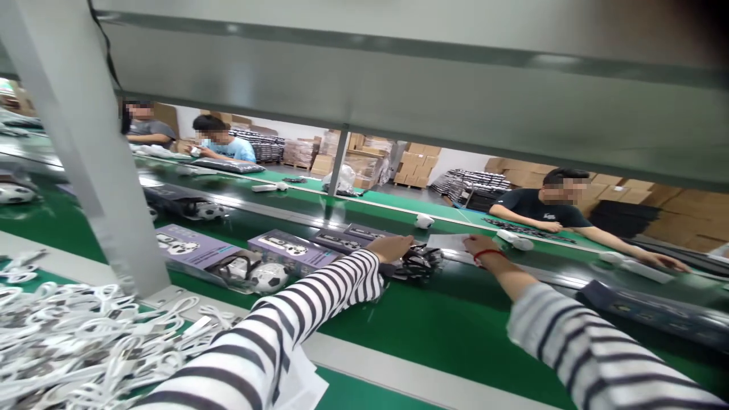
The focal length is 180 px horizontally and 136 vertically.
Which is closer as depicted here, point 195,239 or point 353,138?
point 195,239

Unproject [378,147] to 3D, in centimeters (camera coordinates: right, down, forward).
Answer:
(42.7, -216.0, 504.6)

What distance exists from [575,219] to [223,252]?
2040 mm

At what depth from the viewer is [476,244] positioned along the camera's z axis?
0.39 meters

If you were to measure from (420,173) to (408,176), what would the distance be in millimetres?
404

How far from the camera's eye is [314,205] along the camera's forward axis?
3.718ft

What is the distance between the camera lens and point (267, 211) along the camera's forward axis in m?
0.69

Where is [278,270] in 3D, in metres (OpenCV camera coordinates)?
(-0.162, 0.167, 0.342)

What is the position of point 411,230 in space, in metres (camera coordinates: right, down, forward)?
(0.220, 0.155, 0.820)

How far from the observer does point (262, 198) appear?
1005 millimetres

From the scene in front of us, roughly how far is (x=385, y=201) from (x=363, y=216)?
296 millimetres

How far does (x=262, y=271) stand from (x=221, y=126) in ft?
5.98

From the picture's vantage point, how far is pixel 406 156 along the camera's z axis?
5096 millimetres

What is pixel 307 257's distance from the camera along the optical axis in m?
0.37

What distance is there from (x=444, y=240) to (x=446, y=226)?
442 millimetres

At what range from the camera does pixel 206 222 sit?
574mm

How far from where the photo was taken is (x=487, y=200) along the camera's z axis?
3.42 m

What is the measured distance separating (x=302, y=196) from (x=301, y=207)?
0.354ft

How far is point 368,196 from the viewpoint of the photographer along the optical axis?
48.05 inches

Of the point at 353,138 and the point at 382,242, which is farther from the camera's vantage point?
the point at 353,138
